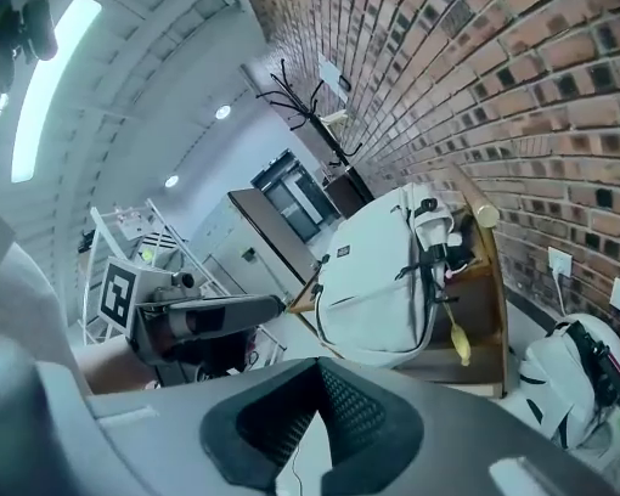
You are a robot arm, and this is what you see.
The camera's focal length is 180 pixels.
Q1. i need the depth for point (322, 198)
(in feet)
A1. 18.1

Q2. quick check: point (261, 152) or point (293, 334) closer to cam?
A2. point (293, 334)

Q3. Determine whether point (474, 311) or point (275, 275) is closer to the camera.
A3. point (474, 311)

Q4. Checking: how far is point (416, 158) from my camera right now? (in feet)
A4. 2.9

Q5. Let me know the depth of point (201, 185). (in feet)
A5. 17.8

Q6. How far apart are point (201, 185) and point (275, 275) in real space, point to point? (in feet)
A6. 15.7

